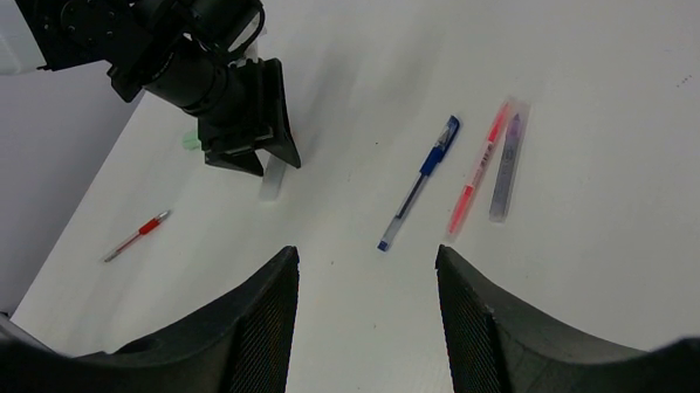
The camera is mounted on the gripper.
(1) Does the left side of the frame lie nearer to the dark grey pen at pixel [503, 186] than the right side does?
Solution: no
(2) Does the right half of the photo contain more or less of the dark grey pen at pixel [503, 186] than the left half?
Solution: more
